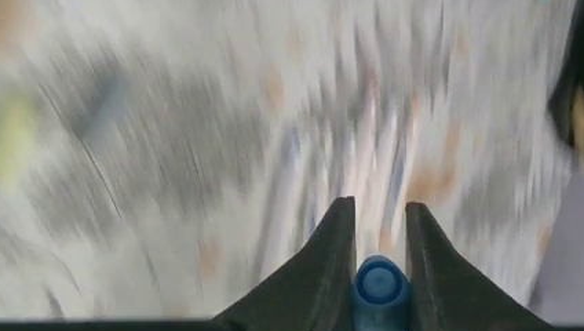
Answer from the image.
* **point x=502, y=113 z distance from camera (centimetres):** 52.0
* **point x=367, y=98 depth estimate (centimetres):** 37.0
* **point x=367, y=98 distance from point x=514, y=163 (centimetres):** 28.2
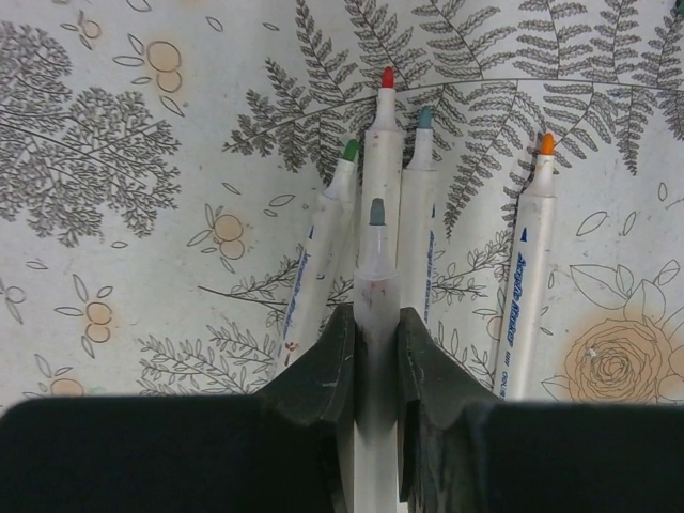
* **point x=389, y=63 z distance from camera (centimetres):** 15.1
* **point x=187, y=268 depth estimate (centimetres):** 17.3
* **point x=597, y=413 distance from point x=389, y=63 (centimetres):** 14.1
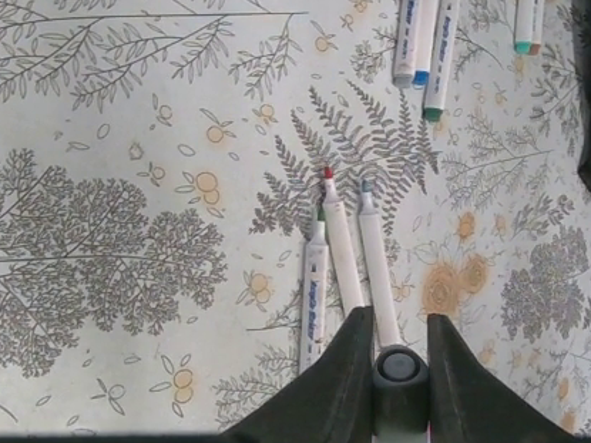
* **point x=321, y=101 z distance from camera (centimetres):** 35.6
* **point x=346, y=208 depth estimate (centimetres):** 36.8
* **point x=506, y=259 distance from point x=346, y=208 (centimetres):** 17.8
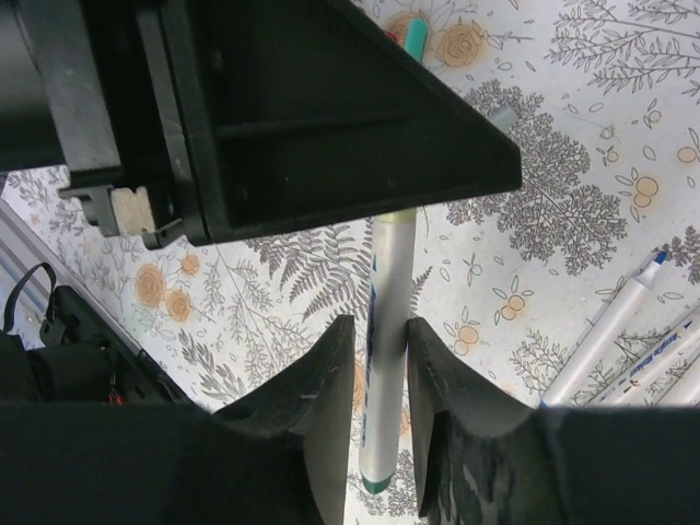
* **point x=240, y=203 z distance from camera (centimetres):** 10.9
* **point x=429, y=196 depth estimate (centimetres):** 12.1
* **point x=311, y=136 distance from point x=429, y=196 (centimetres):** 3.3
